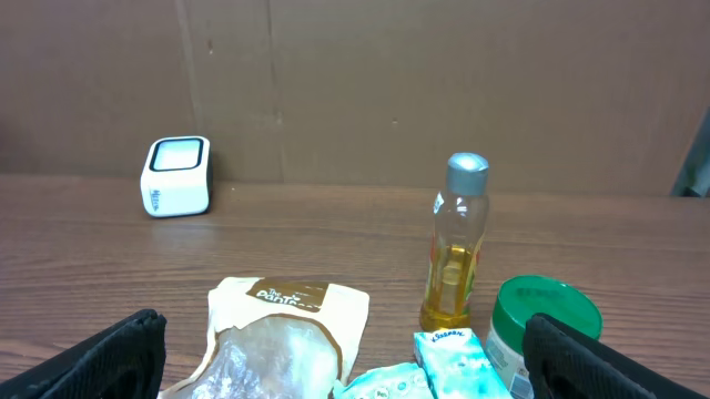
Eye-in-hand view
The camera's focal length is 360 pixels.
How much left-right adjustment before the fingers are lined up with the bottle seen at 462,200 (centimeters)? 8.3 to the right
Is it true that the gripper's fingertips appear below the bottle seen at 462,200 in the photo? yes
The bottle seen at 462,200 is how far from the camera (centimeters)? 27.6
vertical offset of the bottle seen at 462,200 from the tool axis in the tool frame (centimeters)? 4.5 down
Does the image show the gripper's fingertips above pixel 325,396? yes
